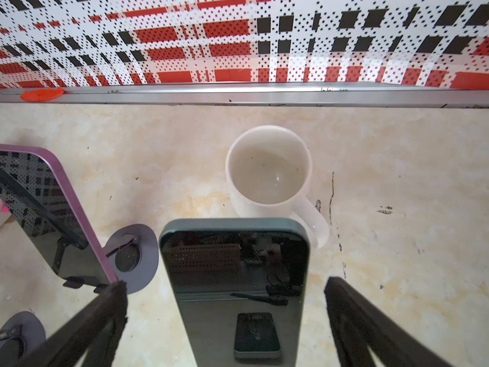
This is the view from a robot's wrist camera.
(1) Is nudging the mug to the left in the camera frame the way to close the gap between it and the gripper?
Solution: yes
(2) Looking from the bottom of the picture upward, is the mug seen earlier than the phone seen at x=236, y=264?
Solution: no
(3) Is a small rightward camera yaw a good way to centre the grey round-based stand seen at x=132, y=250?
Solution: no
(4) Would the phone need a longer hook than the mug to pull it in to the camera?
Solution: no
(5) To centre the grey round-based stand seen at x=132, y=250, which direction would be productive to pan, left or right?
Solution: left
